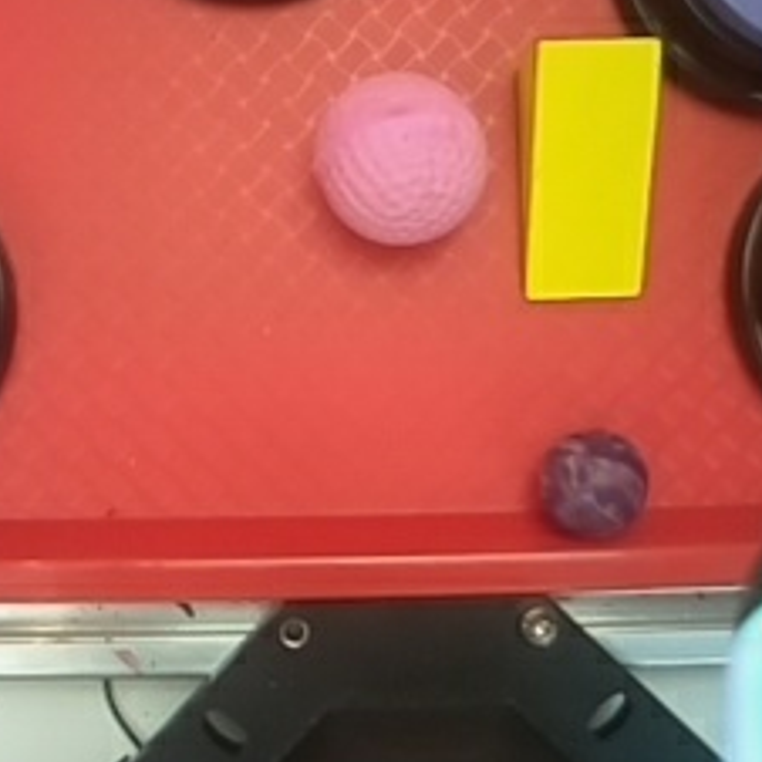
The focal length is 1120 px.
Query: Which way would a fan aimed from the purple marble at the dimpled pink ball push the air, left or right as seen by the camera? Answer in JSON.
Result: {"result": "left"}
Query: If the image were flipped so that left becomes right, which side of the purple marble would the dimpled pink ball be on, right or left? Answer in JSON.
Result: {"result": "right"}
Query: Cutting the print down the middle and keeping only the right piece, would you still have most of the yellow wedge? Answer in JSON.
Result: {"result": "yes"}
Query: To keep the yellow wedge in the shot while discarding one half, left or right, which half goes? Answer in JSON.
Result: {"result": "left"}
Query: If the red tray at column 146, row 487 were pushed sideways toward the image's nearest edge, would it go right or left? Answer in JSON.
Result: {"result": "left"}
